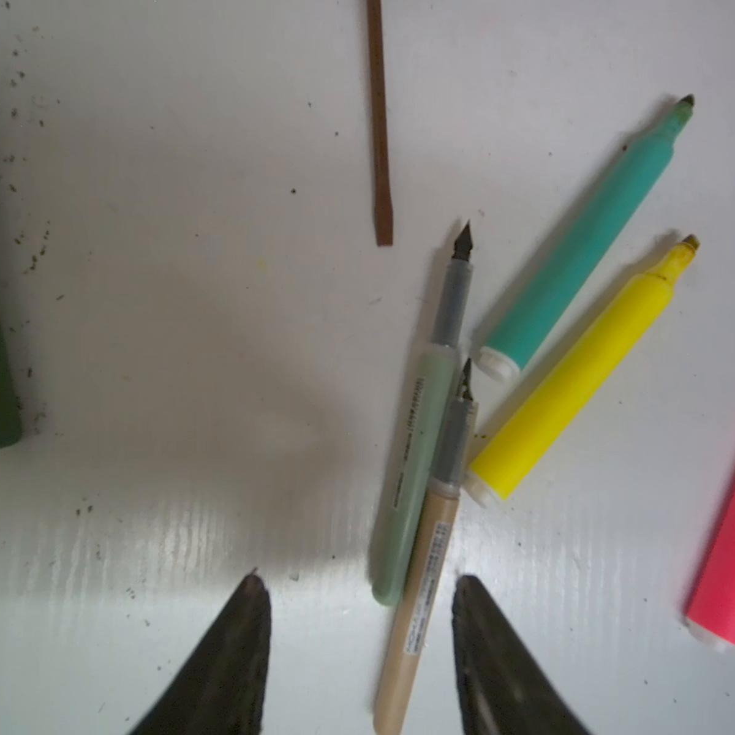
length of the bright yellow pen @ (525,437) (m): 0.120
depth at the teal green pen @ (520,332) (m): 0.135
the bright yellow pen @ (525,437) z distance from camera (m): 0.137
